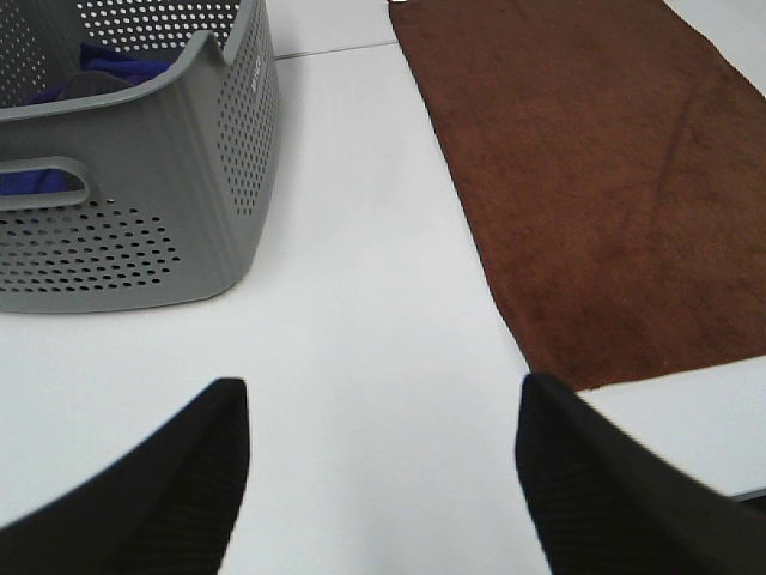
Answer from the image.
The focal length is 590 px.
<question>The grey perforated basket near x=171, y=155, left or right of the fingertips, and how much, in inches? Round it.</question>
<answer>left by 5 inches</answer>
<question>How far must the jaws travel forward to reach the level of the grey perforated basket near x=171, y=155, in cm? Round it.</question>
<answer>25 centimetres</answer>
